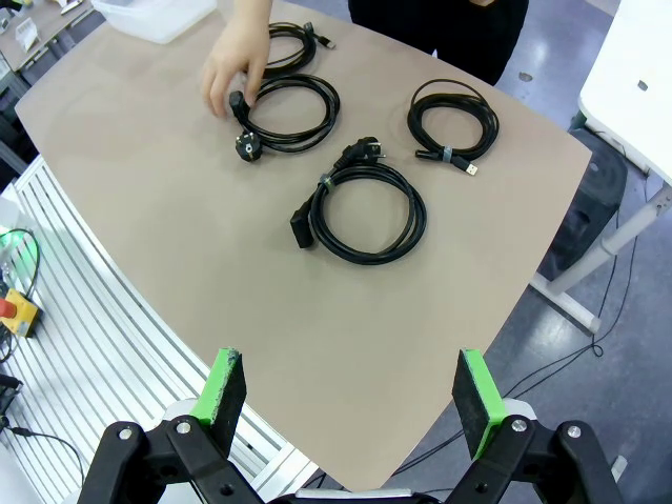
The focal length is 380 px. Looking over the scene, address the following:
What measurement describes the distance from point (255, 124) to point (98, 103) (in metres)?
0.40

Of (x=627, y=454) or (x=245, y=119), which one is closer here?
(x=245, y=119)

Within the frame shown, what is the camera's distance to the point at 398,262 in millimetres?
460

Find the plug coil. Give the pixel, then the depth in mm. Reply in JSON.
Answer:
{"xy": [292, 111], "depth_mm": 568}

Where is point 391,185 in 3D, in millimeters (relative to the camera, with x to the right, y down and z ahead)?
(74, -89, 502)

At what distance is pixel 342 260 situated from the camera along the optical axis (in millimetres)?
467

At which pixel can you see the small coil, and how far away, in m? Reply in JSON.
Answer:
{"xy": [452, 120], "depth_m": 0.539}

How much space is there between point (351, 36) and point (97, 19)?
2.94 meters

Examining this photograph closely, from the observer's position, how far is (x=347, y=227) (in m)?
0.48

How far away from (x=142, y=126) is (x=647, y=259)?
1.90 metres

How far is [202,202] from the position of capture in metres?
0.52

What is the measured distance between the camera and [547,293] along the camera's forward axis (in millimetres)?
1284

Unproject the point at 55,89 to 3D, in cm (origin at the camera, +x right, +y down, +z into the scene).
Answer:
(-70.4, -41.1, 70.5)

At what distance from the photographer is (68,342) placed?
0.61 meters

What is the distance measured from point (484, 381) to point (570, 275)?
4.119 ft

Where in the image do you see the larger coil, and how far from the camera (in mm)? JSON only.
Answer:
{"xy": [368, 216], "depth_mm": 487}

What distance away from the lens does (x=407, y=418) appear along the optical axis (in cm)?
39.0

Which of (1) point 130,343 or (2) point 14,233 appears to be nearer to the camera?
(1) point 130,343

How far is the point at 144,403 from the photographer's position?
55.6cm

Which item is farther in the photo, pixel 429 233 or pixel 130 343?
pixel 130 343
